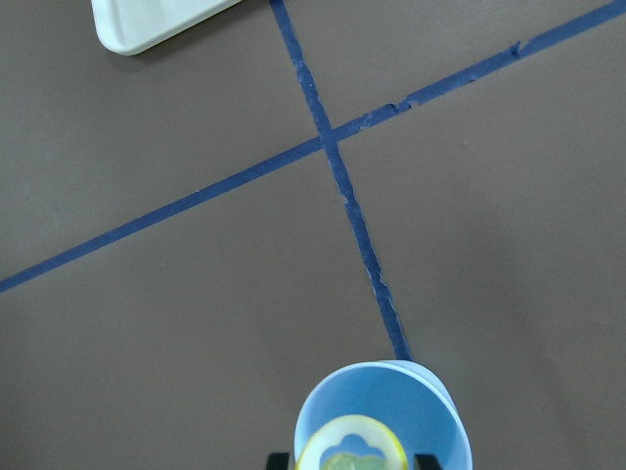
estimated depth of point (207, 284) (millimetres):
327
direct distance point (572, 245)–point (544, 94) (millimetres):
92
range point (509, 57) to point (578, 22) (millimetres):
43
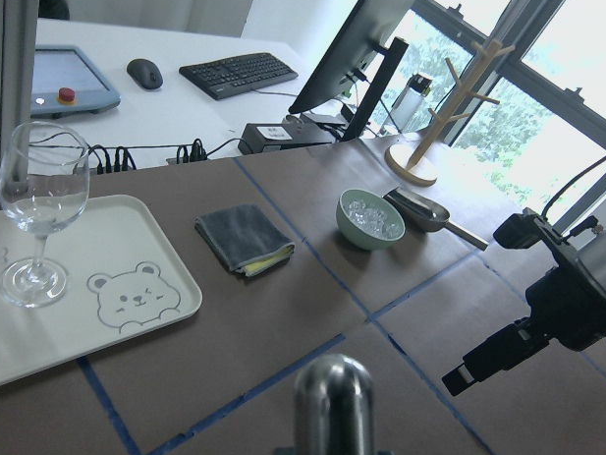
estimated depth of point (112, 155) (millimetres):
897
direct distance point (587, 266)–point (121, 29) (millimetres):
1334
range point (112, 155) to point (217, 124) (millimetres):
327
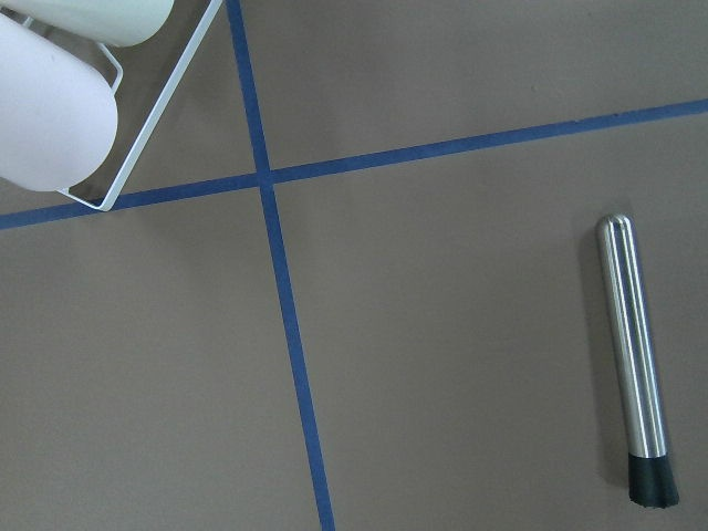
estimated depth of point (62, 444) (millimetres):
361
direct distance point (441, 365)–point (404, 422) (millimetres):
50
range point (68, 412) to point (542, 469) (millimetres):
346
